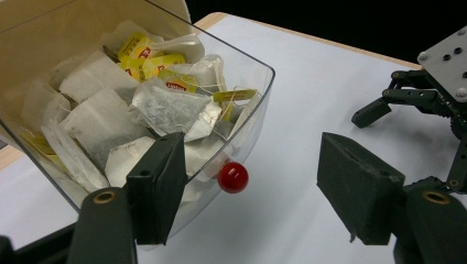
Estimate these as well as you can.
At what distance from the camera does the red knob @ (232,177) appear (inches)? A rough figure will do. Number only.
5
